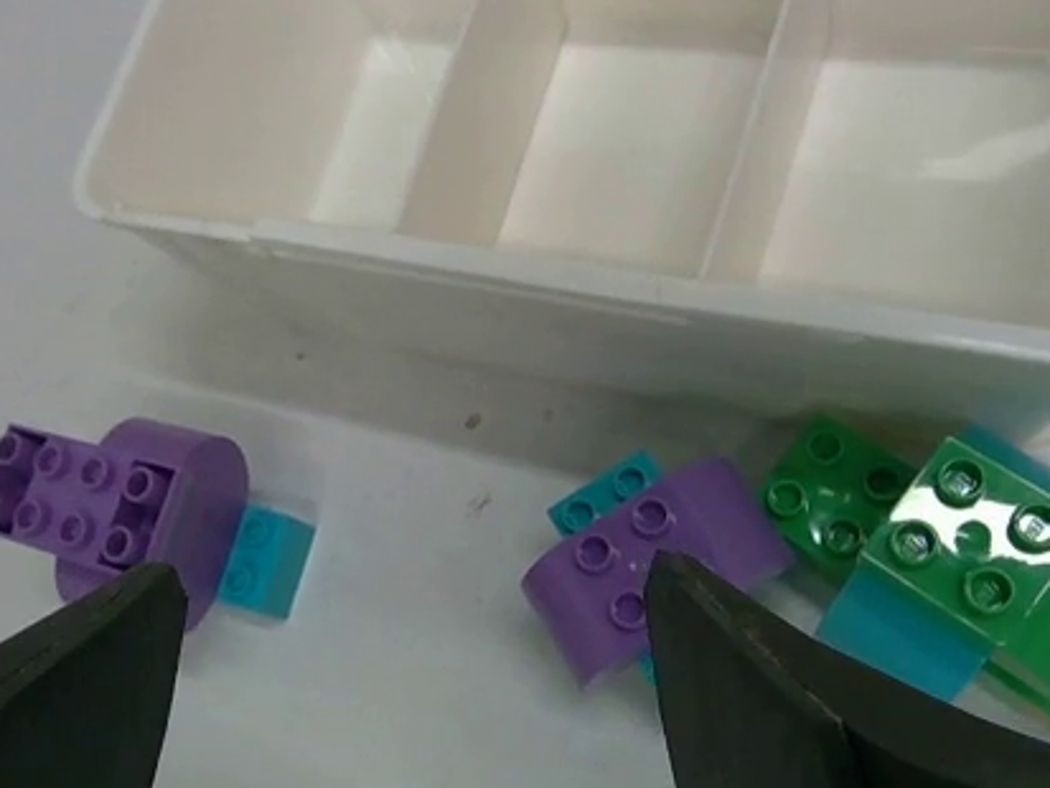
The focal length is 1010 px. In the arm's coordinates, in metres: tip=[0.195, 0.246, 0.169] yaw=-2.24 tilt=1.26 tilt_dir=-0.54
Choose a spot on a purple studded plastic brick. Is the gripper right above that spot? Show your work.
Purple studded plastic brick: pixel (700, 512)
Spot straight below the gripper: (587, 674)
Gap right in the picture ≈ 0.031 m
Gap up in the picture ≈ 0.035 m
Picture right, in the arm's axes = (cos(yaw), sin(yaw)) = (cos(-2.24), sin(-2.24)) = (-0.620, -0.784)
Picture up, in the arm's axes = (-sin(yaw), cos(yaw)) = (0.784, -0.620)
Move = gap right × picture right + gap up × picture up = 0.031 × (-0.620, -0.784) + 0.035 × (0.784, -0.620) = (0.008, -0.046) m
New position = tip + move = (0.195, 0.246) + (0.008, -0.046) = (0.203, 0.200) m
Length of the move = √(0.008² + (-0.046)²) = 0.047 m
Lined up (within 0.02 m)? 0.047 ≥ 0.02, so no
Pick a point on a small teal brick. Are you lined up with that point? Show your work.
Small teal brick: pixel (275, 542)
Spot straight below the gripper: (587, 674)
Gap right in the picture ≈ -0.100 m
Gap up in the picture ≈ 0.049 m
Picture right, in the arm's axes = (cos(yaw), sin(yaw)) = (cos(-2.24), sin(-2.24)) = (-0.620, -0.784)
Picture up, in the arm's axes = (-sin(yaw), cos(yaw)) = (0.784, -0.620)
Move = gap right × picture right + gap up × picture up = -0.100 × (-0.620, -0.784) + 0.049 × (0.784, -0.620) = (0.100, 0.048) m
New position = tip + move = (0.195, 0.246) + (0.100, 0.048) = (0.295, 0.294) m
Length of the move = √(0.100² + 0.048²) = 0.111 m
Lined up (within 0.02 m)? 0.111 ≥ 0.02, so no
